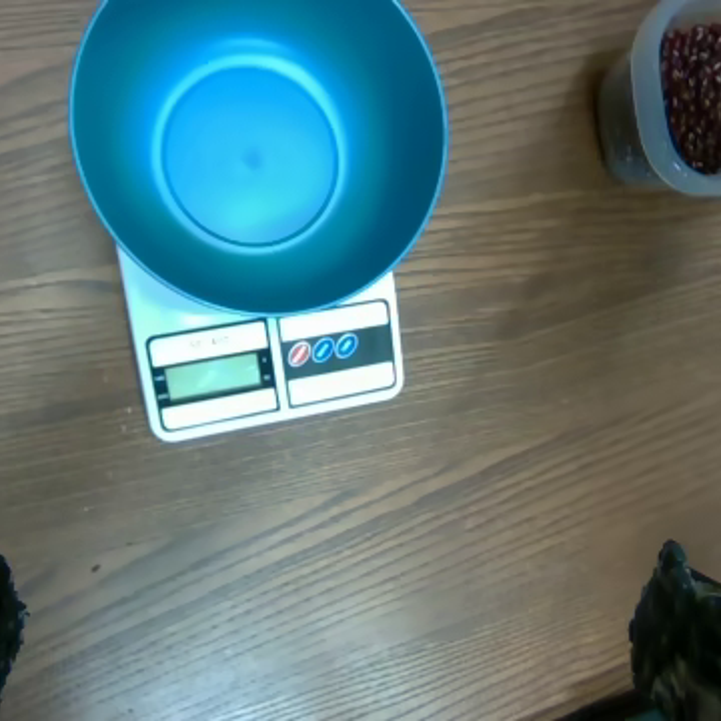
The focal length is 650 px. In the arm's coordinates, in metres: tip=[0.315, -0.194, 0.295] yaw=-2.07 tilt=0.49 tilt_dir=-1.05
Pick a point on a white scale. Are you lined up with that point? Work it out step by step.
White scale: at (277, 369)
Spot straight below the gripper: (202, 398)
Offset right in the image ≈ 0.042 m
Offset up in the image ≈ 0.017 m
Image right, in the arm's axes = (cos(yaw), sin(yaw)) = (cos(-2.07), sin(-2.07)) = (-0.479, -0.878)
Image up, in the arm's axes = (-sin(yaw), cos(yaw)) = (0.878, -0.479)
Move = offset right * image right + offset up * image up = 0.042 * (-0.479, -0.878) + 0.017 * (0.878, -0.479) = (-0.005, -0.045) m
New position = tip + move = (0.315, -0.194) + (-0.005, -0.045) = (0.310, -0.239) m
Length of the move = sqrt((-0.005)^2 + (-0.045)^2) = 0.045 m
Lined up (within 0.02 m)? 0.045 >= 0.02, so no
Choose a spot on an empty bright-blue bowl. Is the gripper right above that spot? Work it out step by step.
Empty bright-blue bowl: at (259, 149)
Spot straight below the gripper: (202, 398)
Offset right in the image ≈ 0.028 m
Offset up in the image ≈ 0.136 m
Image right, in the arm's axes = (cos(yaw), sin(yaw)) = (cos(-2.07), sin(-2.07)) = (-0.479, -0.878)
Image up, in the arm's axes = (-sin(yaw), cos(yaw)) = (0.878, -0.479)
Move = offset right * image right + offset up * image up = 0.028 * (-0.479, -0.878) + 0.136 * (0.878, -0.479) = (0.106, -0.090) m
New position = tip + move = (0.315, -0.194) + (0.106, -0.090) = (0.421, -0.284) m
Length of the move = sqrt(0.106^2 + (-0.090)^2) = 0.139 m
Lined up (within 0.02 m)? 0.139 >= 0.02, so no
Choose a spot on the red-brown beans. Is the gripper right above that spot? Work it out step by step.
Red-brown beans: at (707, 91)
Spot straight below the gripper: (202, 398)
Offset right in the image ≈ 0.304 m
Offset up in the image ≈ 0.191 m
Image right, in the arm's axes = (cos(yaw), sin(yaw)) = (cos(-2.07), sin(-2.07)) = (-0.479, -0.878)
Image up, in the arm's axes = (-sin(yaw), cos(yaw)) = (0.878, -0.479)
Move = offset right * image right + offset up * image up = 0.304 * (-0.479, -0.878) + 0.191 * (0.878, -0.479) = (0.022, -0.358) m
New position = tip + move = (0.315, -0.194) + (0.022, -0.358) = (0.337, -0.552) m
Length of the move = sqrt(0.022^2 + (-0.358)^2) = 0.359 m
Lined up (within 0.02 m)? 0.359 >= 0.02, so no
